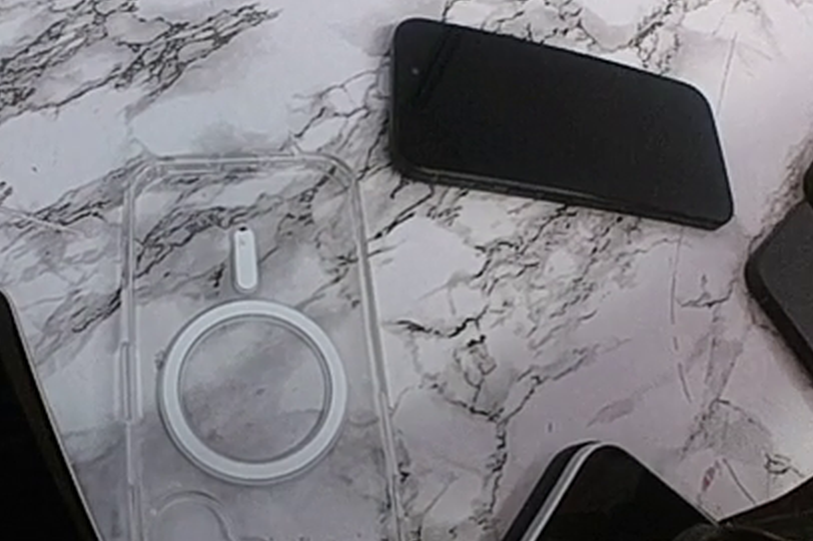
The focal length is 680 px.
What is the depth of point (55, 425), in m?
0.177
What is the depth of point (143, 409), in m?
0.191
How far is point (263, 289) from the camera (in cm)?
21.0
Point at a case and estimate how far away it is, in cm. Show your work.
Pixel: (265, 523)
Edges: (128, 411), (383, 387)
Apparent size = sqrt((383 - 128)**2 + (411 - 387)**2) = 256 px
Physical size ~ 7.7 cm
Depth = focal length * physical size / apparent size = 680 * 7.7 / 256 = 20.5 cm
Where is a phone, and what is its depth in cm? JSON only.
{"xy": [501, 113], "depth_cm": 23.9}
